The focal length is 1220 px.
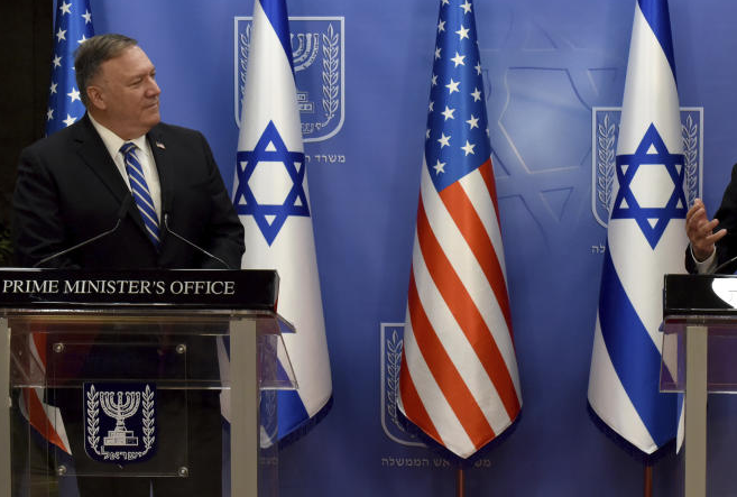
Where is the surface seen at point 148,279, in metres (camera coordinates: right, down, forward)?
(-0.45, 0.06, 2.52)

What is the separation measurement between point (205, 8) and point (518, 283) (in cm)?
155

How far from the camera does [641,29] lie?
4.20 metres

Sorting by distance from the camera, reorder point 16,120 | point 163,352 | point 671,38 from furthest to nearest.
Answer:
point 16,120
point 671,38
point 163,352

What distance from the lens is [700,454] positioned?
2.51 m

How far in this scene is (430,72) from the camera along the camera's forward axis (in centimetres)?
456

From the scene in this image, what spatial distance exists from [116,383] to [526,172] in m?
2.30

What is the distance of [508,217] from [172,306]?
2224 mm

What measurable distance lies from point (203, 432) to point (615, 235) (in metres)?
2.07

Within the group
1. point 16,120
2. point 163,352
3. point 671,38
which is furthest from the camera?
point 16,120

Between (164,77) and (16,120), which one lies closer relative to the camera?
(164,77)

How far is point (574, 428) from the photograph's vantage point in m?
4.55

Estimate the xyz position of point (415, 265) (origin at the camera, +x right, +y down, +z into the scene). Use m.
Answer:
(0.17, 0.06, 4.33)

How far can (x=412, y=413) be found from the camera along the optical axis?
4.29 m

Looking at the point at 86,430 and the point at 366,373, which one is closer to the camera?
the point at 86,430

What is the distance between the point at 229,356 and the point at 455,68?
1.99 metres

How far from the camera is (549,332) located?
179 inches

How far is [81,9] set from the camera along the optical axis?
4.40m

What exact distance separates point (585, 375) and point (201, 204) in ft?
6.21

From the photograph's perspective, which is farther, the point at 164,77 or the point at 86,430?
the point at 164,77

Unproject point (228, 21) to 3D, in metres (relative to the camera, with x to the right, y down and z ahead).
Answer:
(-0.52, -0.85, 4.59)

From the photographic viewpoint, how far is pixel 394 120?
457cm

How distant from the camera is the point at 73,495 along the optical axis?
264 cm
